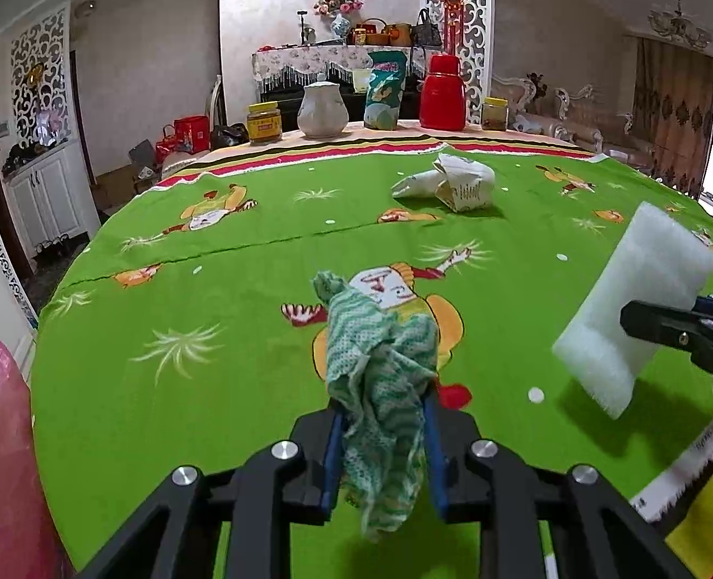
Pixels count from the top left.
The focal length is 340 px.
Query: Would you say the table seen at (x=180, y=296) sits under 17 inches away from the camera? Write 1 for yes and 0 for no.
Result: 1
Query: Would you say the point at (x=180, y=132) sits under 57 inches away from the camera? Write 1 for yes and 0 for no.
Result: 0
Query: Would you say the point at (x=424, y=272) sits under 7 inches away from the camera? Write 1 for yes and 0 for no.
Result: 0
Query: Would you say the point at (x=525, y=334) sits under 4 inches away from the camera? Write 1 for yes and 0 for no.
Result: 0
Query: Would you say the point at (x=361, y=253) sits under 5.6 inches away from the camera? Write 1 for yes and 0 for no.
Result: 0
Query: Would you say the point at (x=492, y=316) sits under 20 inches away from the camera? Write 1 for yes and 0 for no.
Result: 1
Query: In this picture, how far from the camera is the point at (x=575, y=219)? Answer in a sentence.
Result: In camera coordinates, the point at (x=575, y=219) has a depth of 14.2 inches.
